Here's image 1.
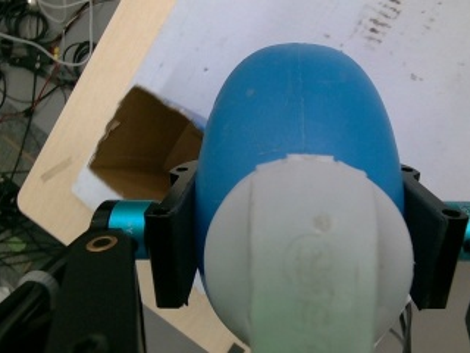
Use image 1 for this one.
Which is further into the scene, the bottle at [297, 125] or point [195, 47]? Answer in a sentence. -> Point [195, 47] is deeper.
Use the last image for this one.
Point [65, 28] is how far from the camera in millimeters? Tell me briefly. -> About 1271 millimetres from the camera.
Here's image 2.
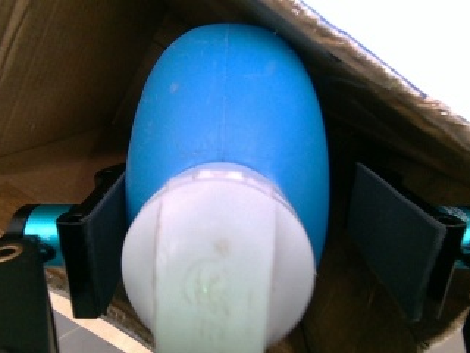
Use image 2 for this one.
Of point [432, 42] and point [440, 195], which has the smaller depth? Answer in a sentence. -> The closer one is point [440, 195].
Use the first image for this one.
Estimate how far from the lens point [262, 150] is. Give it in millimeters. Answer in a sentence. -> The camera is 74 millimetres from point [262, 150].
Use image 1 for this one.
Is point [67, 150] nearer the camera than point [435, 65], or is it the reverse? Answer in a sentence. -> I'd say point [435, 65].
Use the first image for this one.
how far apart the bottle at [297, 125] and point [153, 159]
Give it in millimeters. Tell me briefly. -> roughly 389 millimetres
